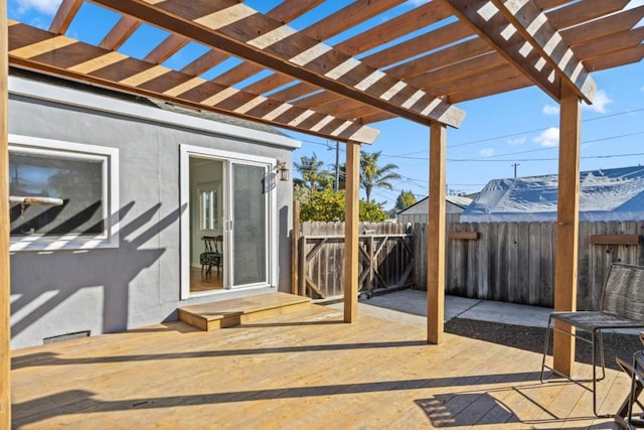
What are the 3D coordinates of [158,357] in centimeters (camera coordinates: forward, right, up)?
(327, -148, -129)

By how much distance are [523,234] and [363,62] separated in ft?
17.9

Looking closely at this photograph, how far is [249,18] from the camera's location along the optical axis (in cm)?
217

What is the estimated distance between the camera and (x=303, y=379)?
2.85 meters

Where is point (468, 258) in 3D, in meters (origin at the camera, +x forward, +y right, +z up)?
(7.43, 3.02, -0.89)

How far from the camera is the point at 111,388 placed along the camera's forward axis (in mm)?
2660

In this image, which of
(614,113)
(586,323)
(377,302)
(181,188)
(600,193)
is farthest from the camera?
(614,113)

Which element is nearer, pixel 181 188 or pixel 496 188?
pixel 181 188

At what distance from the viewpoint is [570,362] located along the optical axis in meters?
2.93

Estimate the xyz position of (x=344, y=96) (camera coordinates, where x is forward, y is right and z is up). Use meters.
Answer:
(3.19, 0.20, 1.05)

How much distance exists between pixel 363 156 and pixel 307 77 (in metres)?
18.7

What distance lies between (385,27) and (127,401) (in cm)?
309

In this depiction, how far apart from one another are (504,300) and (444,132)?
4629 mm

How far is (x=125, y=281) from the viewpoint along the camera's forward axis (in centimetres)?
415

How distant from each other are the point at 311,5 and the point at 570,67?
6.49ft

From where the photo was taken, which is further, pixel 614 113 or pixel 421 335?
pixel 614 113

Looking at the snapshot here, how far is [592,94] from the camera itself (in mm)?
3018

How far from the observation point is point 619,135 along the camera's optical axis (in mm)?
21516

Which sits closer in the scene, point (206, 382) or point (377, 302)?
point (206, 382)

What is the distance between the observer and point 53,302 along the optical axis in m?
3.67

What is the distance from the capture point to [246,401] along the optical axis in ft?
8.16

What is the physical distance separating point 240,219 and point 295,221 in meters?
0.95

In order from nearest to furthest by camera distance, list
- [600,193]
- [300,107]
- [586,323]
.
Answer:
[586,323]
[300,107]
[600,193]
